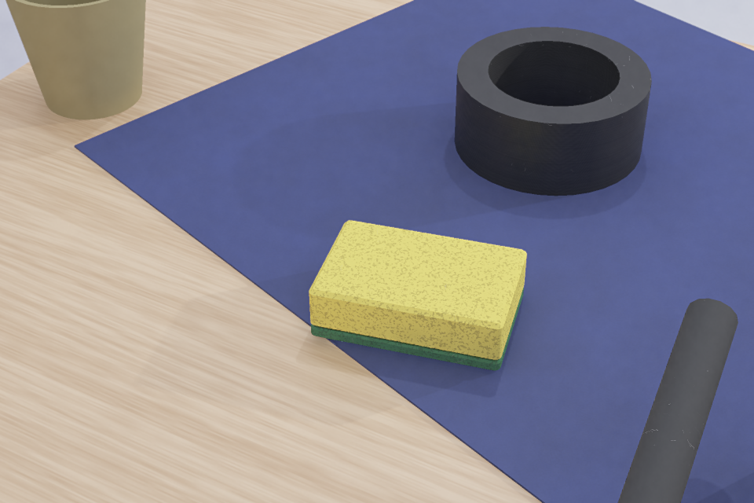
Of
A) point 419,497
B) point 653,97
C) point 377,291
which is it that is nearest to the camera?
point 419,497

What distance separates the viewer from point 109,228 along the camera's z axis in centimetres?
69.4

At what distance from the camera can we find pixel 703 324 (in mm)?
517

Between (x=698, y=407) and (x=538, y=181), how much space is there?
24.1 cm

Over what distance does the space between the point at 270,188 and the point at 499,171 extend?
131 millimetres

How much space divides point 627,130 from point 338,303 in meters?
0.210

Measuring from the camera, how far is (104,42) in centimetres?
74.6

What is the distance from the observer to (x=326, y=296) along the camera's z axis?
0.601 meters

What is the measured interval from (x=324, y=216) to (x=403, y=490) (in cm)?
20.2

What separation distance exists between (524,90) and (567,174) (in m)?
0.093

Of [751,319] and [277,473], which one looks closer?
[277,473]

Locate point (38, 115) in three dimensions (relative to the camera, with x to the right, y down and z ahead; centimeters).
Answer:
(-21.3, -8.6, 78.8)

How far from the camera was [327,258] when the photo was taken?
62.3 centimetres

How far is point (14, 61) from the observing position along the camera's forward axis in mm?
2762

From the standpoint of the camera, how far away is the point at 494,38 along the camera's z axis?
0.761 meters

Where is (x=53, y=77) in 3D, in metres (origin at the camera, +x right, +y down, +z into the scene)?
(-0.197, -0.106, 0.763)

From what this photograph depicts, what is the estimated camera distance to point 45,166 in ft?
2.437

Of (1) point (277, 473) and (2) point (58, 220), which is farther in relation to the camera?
(2) point (58, 220)

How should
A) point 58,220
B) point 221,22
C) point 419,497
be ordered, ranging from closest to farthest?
point 419,497
point 58,220
point 221,22

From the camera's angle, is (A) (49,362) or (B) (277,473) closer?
(B) (277,473)

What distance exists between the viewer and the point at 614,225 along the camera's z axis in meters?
0.690

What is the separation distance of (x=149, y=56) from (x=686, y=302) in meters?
0.405

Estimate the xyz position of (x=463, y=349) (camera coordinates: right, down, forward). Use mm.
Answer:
(41, 46, 596)
